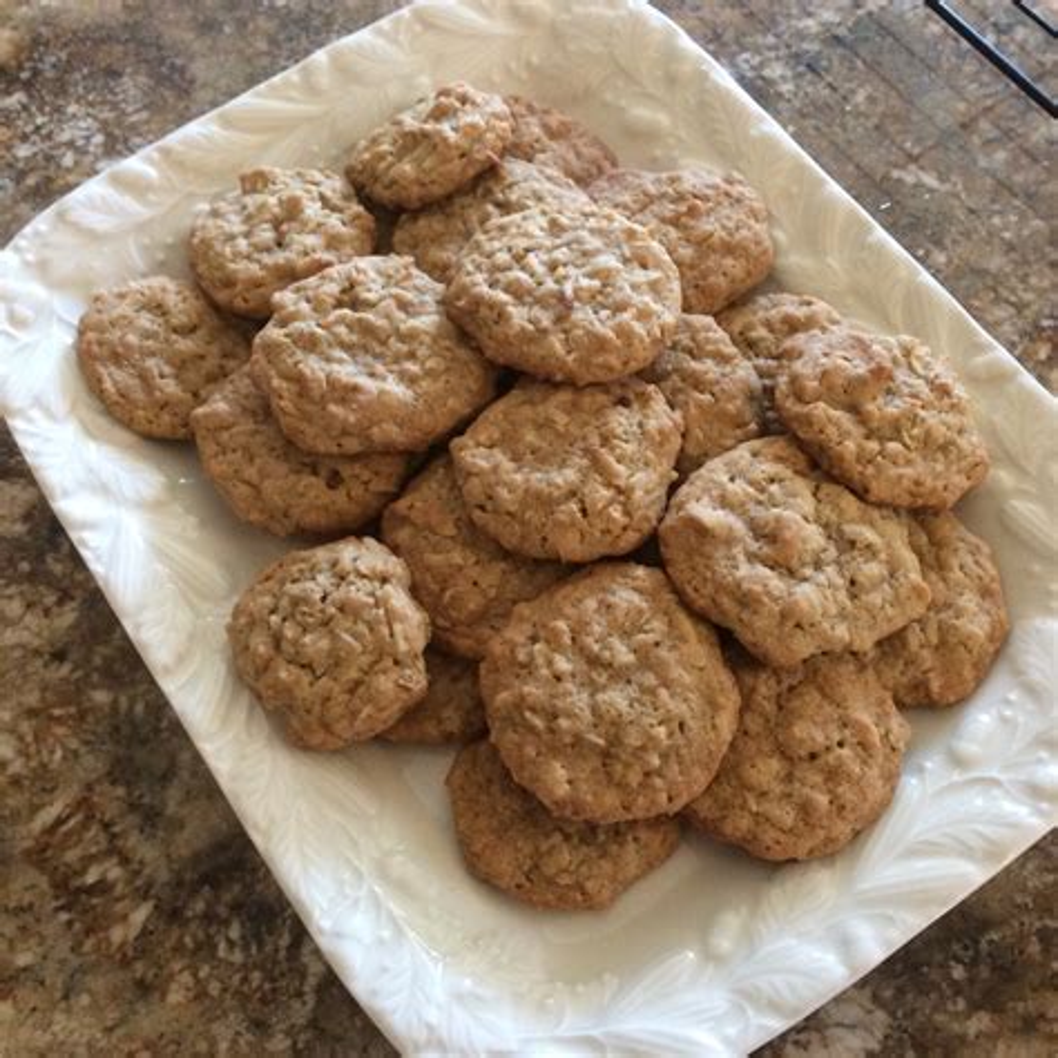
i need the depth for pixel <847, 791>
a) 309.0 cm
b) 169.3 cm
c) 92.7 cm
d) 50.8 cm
d)
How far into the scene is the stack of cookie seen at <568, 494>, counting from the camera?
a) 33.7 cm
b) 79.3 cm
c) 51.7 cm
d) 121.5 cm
c)
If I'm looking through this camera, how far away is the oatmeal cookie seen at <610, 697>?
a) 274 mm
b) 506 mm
b)
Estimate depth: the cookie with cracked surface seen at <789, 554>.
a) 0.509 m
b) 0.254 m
a)
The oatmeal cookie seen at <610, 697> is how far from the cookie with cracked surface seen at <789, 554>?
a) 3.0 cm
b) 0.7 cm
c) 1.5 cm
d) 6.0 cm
d)
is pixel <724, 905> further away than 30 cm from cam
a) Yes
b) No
a)
